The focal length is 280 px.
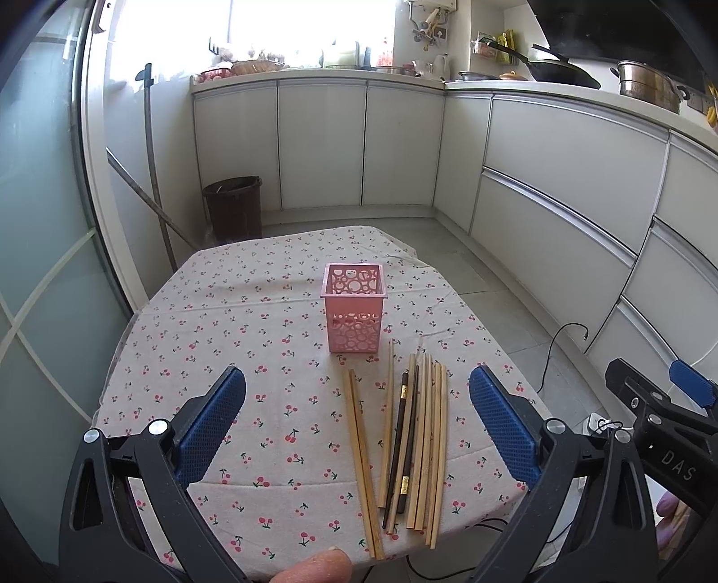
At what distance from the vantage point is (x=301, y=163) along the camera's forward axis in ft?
3.876

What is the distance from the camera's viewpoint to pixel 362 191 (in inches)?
52.73

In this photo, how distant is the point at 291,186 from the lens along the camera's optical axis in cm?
123.8

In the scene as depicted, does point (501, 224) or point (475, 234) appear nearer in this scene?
point (501, 224)

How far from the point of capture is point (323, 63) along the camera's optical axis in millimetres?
1234

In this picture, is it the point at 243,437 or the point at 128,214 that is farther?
the point at 128,214

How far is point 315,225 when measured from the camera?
1.358m

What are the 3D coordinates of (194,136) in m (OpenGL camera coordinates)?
(-0.756, 0.722, -0.960)

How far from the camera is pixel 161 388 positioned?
0.296m

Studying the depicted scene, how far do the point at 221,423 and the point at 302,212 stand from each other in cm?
135.5

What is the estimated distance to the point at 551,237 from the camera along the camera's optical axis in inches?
27.07

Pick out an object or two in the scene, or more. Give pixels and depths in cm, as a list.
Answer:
- upright pink holder [355,306]: 32.7 cm

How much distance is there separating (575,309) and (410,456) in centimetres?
69.1

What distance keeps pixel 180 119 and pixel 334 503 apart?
4.205 ft

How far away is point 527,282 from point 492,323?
0.197m

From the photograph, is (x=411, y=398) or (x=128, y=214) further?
(x=128, y=214)

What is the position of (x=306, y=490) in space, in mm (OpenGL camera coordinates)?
(-53, -198, -222)

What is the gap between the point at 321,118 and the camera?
106.8 cm
